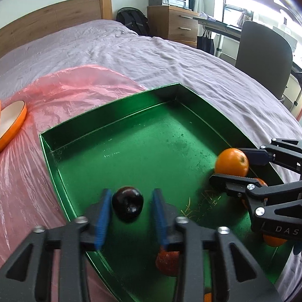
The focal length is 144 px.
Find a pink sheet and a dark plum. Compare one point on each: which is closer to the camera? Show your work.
Pink sheet: pixel (19, 175), depth ≈ 14.8 cm
Dark plum: pixel (127, 203), depth ≈ 10.9 cm
Depths: 10.9 < 14.8
Answer: dark plum
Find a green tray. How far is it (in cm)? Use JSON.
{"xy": [120, 119], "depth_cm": 19.5}
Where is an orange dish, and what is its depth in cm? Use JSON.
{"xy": [12, 128], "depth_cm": 19.4}
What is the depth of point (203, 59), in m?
0.38
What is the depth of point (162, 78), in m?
0.28
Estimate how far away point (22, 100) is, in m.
0.26
